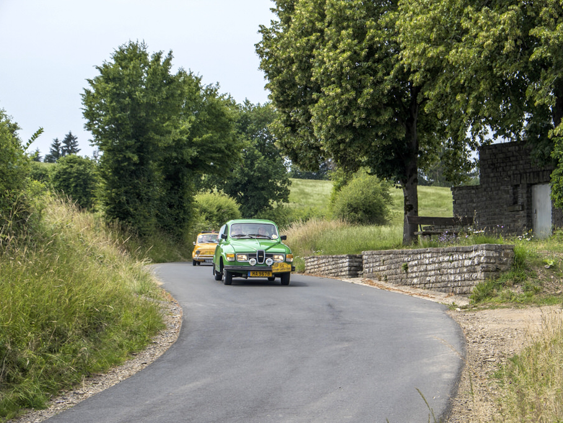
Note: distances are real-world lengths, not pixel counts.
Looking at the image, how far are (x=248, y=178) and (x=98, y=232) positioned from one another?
155 ft

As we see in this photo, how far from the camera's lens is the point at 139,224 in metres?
31.0

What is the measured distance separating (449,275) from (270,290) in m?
4.59

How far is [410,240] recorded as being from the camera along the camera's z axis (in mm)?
21963

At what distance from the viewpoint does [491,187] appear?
86.2 feet

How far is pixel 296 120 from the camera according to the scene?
25885mm

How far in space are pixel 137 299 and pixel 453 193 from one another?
2022 cm

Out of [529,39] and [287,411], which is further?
[529,39]

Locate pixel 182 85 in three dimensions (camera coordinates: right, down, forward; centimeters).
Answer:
(-597, -756, 3710)

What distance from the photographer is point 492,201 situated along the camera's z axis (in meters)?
26.2

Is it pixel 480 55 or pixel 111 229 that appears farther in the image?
pixel 111 229

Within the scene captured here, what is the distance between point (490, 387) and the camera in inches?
262

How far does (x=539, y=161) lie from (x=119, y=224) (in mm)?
19021

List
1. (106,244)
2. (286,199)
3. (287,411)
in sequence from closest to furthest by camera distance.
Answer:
1. (287,411)
2. (106,244)
3. (286,199)

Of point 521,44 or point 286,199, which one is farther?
point 286,199

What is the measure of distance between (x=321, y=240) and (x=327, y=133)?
19.8 feet

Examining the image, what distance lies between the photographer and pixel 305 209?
68.2 m

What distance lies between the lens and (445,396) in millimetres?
6250

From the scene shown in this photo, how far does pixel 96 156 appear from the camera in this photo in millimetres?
31926

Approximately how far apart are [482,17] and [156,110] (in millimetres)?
17658

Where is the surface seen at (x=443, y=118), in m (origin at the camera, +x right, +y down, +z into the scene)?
(6.39, -3.65, 24.11)

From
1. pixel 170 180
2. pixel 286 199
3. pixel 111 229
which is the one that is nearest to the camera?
pixel 111 229

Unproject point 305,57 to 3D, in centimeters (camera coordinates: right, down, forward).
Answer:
(91, -596, 2380)
